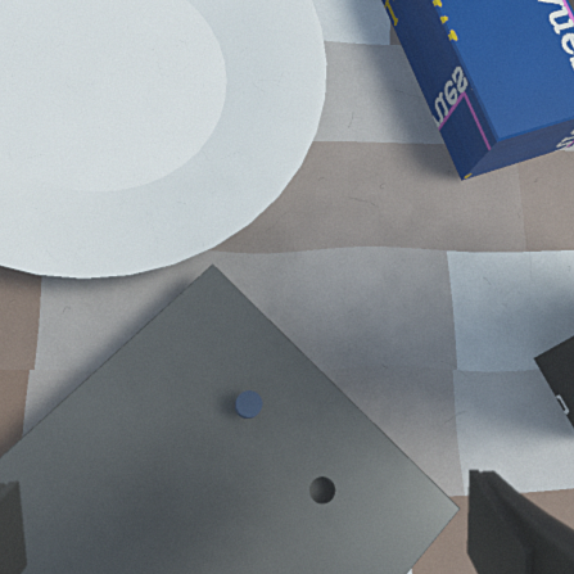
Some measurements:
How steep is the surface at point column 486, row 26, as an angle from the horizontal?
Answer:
Around 0°
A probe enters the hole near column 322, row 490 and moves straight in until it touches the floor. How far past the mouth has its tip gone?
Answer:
Around 0.8cm
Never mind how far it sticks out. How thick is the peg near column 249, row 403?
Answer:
Around 0.8cm
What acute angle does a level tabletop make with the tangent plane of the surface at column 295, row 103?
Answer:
Around 23°
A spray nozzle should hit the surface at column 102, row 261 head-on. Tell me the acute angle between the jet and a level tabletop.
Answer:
Around 67°
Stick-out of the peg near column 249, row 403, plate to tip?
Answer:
Around 0.9cm
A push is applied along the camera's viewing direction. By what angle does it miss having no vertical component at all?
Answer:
Around 73°
